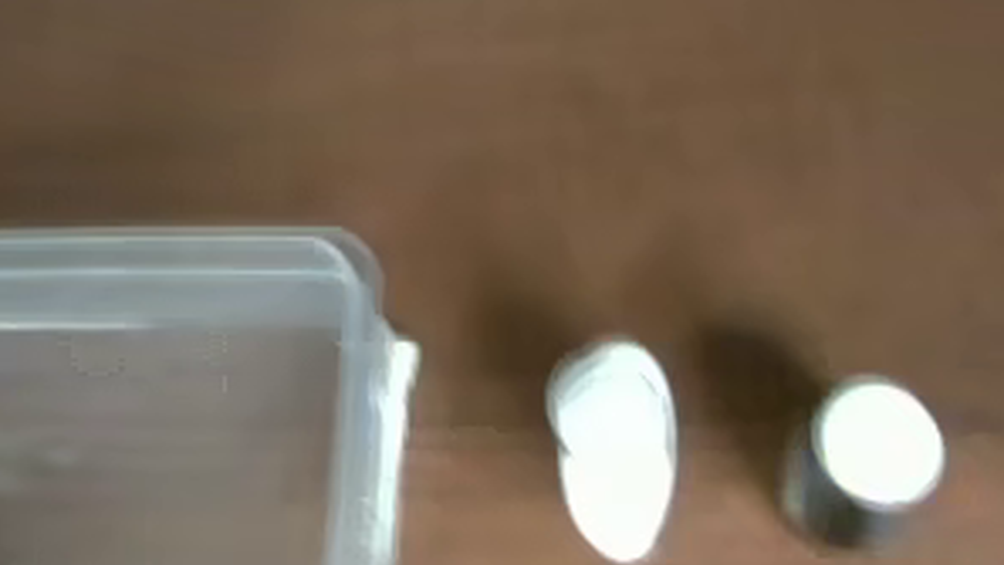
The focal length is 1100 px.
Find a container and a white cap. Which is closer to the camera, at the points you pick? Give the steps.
Container: at (116, 394), depth ~ 47.1 cm
White cap: at (610, 407), depth ~ 30.6 cm
Comparison: 30.6 < 47.1
Closer to the camera: white cap
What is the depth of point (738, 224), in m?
0.45
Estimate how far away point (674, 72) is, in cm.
47.9
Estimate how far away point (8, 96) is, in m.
0.55
